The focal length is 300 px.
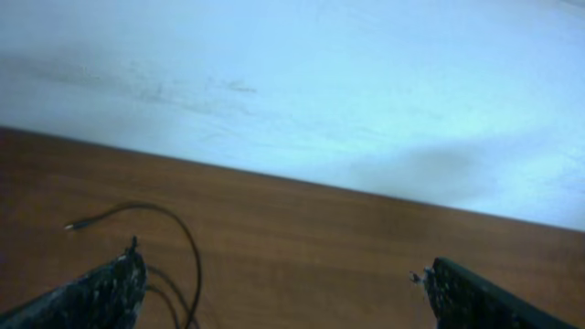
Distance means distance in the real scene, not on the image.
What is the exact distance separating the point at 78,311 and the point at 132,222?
0.41m

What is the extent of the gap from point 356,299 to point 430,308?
12.0 centimetres

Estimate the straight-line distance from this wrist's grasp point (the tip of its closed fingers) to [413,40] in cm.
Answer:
32.2

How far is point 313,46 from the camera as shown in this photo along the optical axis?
342mm

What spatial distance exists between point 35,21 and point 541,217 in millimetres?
889

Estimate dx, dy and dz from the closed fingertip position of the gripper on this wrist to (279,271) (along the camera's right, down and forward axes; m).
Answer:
(-0.019, 0.121, 0.334)

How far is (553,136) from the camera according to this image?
1.409 feet

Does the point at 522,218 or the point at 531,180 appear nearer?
the point at 531,180

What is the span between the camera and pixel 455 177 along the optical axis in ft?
1.69

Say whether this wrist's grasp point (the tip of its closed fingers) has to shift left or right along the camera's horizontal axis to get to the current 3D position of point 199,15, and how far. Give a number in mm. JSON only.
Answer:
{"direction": "left", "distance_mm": 101}

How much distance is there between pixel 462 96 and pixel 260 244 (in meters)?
0.35

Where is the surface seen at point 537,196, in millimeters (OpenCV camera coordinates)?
(454, 58, 546)

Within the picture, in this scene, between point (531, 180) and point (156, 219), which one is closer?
point (156, 219)

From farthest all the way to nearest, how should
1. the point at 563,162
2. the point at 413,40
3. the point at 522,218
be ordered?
the point at 522,218 > the point at 563,162 > the point at 413,40

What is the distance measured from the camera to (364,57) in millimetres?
349

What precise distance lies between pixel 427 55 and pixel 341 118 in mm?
133

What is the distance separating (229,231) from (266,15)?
301 mm

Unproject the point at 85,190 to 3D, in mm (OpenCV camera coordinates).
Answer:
(-308, 38, 436)

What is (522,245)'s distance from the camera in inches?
22.32

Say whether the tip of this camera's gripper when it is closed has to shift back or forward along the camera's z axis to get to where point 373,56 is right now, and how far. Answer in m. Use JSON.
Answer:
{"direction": "forward", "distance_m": 0.252}

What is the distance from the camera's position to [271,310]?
1.295 feet

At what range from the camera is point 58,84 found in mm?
403

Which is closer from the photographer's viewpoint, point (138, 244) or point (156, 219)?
point (138, 244)

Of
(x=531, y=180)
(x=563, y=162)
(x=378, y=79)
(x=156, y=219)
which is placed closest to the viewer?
(x=378, y=79)

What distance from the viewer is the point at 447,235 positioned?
540 mm

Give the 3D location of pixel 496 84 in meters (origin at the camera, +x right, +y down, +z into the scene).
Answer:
(0.255, -0.101, 0.368)

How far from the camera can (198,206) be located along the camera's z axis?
0.46 meters
